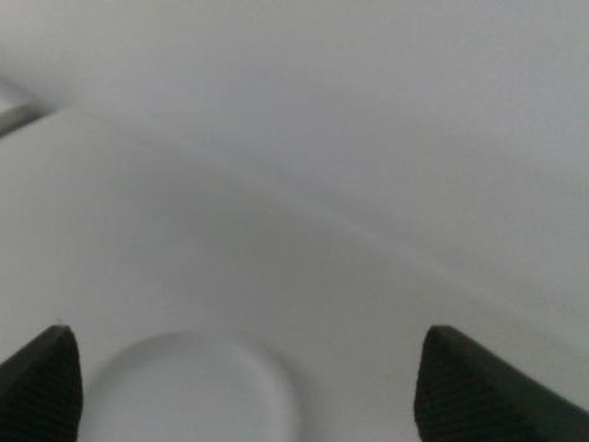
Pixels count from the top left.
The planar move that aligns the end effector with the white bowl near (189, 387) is 3.6 cm left and 24.9 cm down.
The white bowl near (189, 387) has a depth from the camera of 50.9 cm.
